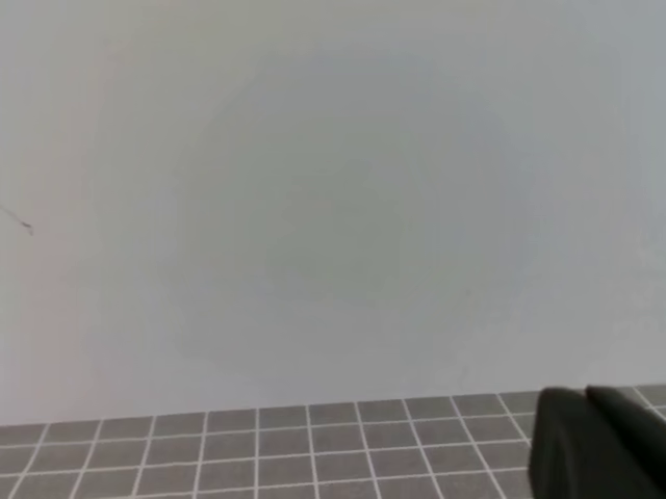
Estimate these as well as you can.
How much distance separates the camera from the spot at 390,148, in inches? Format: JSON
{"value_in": 21.0}

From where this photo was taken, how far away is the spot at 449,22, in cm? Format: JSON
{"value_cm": 50.3}

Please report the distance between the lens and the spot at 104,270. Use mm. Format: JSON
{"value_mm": 547}

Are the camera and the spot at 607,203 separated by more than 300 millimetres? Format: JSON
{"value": true}

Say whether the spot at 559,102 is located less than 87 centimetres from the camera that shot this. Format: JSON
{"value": true}

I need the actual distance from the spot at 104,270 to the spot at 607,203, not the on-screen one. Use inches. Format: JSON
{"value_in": 17.6}

